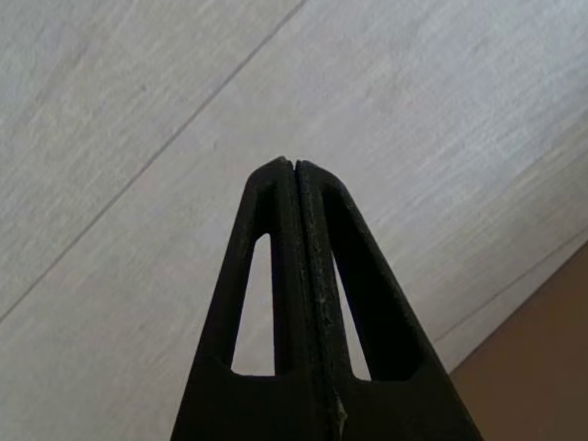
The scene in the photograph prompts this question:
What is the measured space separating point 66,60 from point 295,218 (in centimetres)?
24.6

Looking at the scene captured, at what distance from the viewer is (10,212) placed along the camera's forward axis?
1.151 feet

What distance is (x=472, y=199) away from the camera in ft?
1.194

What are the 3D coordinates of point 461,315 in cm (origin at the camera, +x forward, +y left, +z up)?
(40.3, -10.0, -5.7)

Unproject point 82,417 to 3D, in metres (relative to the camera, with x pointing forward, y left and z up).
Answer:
(0.426, 0.144, -0.133)

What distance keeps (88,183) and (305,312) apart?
0.277 m

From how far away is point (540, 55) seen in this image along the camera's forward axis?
1.064ft

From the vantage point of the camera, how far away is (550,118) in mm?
342

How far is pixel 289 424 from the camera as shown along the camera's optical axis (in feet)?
0.256

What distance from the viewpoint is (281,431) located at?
0.253 ft

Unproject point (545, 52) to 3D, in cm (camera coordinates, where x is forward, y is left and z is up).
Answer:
(32.4, -12.1, 8.2)

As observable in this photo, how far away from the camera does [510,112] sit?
1.114 ft

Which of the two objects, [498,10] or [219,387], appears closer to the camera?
[219,387]

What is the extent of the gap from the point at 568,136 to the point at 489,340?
14.0 centimetres

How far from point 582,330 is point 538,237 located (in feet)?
0.183

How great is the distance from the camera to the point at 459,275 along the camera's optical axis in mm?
389

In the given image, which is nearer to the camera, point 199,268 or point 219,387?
point 219,387

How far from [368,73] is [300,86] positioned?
0.112 feet

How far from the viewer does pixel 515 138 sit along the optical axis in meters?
0.347

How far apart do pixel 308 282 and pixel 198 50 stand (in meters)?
0.238

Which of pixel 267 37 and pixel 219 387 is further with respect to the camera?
pixel 267 37
